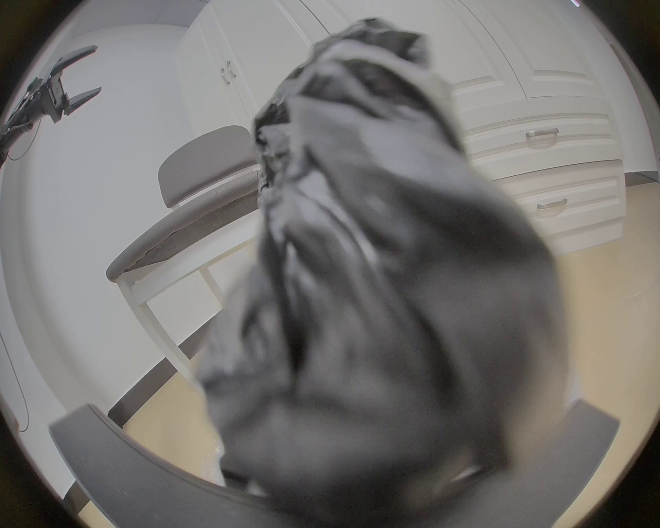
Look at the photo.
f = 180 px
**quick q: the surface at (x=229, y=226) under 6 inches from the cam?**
nope

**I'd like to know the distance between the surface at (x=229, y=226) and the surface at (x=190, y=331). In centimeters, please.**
83.3 centimeters

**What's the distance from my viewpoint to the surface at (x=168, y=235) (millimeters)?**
210 millimeters

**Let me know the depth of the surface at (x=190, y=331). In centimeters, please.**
72.9 centimeters

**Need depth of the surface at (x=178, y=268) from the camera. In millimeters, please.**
238 millimeters

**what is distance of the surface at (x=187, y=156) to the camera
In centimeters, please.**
46.7 centimeters

